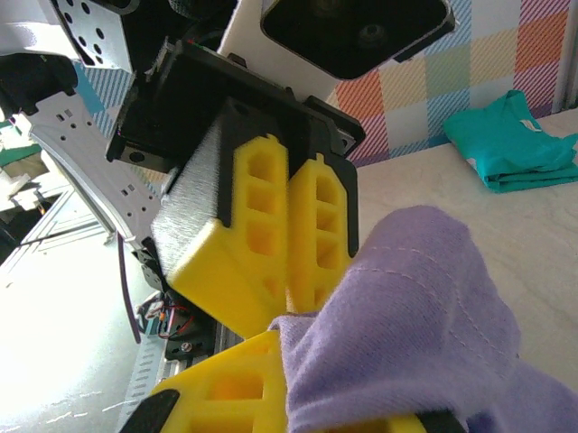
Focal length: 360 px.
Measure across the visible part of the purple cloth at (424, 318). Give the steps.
Actual span ≈ 4.1 cm
Opposite edges: (424, 207), (424, 411)
Span in pixels = 411 - 207 = 204 px
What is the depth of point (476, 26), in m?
0.637
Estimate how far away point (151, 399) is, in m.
0.062
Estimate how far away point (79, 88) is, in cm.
65.4
